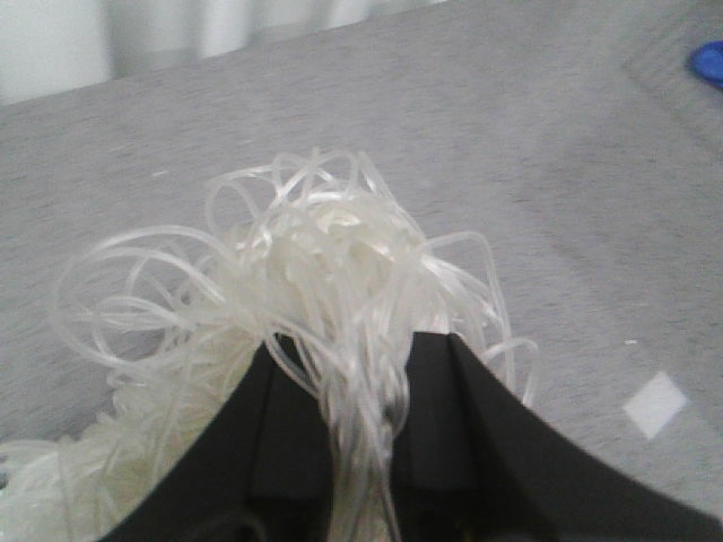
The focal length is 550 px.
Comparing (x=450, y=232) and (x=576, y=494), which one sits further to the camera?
(x=450, y=232)

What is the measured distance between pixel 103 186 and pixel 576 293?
36.6 cm

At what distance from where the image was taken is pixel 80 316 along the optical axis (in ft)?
1.10

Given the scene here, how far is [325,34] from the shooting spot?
538mm

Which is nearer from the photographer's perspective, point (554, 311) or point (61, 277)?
point (61, 277)

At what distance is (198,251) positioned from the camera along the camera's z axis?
0.38 meters

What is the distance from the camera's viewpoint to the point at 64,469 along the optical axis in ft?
0.72

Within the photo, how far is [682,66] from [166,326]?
669 millimetres

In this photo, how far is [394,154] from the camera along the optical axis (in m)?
0.48

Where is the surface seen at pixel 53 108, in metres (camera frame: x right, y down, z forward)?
(-0.226, -0.100, 0.408)

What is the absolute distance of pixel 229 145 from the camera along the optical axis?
43.5cm

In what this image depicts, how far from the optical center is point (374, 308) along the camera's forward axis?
0.11m

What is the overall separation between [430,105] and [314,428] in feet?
1.55

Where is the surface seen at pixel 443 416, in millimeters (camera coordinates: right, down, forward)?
(13, 28, 90)

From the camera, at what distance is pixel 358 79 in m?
0.52

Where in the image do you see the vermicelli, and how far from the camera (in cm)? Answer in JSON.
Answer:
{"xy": [306, 260], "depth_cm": 11.8}

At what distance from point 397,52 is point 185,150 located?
244mm

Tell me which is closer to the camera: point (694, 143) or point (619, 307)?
point (619, 307)
